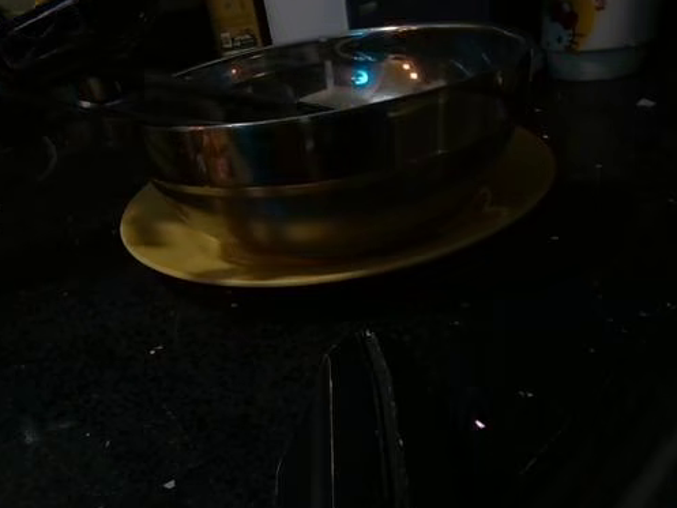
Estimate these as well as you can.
Along the viewing direction, how far away is point (11, 443), in cm? Number only.
16.2
what is distance of the bowl at pixel (333, 130) to the camera
Give it in cm. Number only. Answer "null" if you can't see it.
17.3
